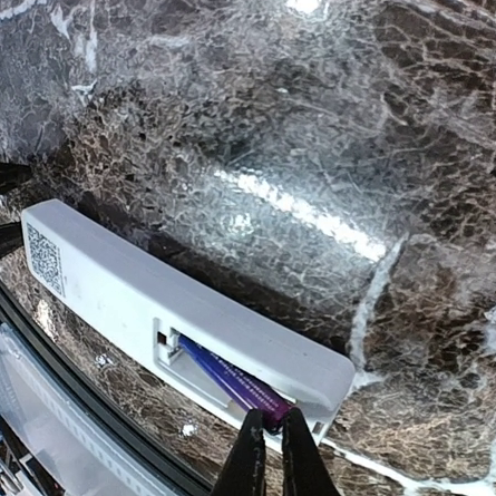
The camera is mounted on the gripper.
In a straight line, how far is the QR label from the fingertips (cm)? Digits only.
Answer:
11.5
